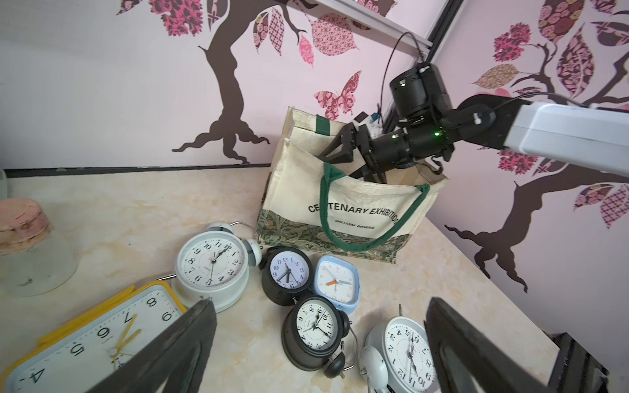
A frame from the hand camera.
Operator: If your eyes travel up the frame, which of the white clock located at (215, 258) or the yellow rectangular clock located at (86, 349) is the final one they meet?
Robot: The white clock
Operator: If someone behind the camera can't find the yellow rectangular clock located at (86, 349), should I say check to the left or right of the small black clock located at (285, 266)?
Robot: Left
Operator: A time-of-flight sensor at the camera times light round trips. Which gives the shorter round trip: the small black clock located at (285, 266) or the yellow rectangular clock located at (86, 349)?
Robot: The yellow rectangular clock
Operator: Is the strip of image to the left of the white clock located at (215, 258) wider than the strip to its right?
Robot: No
Operator: As seen from the camera, a string stretched from the gripper to the small black clock located at (285, 266) would run in which direction, right or left?
Robot: Left
Operator: Which side of the frame, left or right, would you cut away to lose the white clock located at (215, 258) while keeping the yellow rectangular clock located at (86, 349)?
Robot: Right
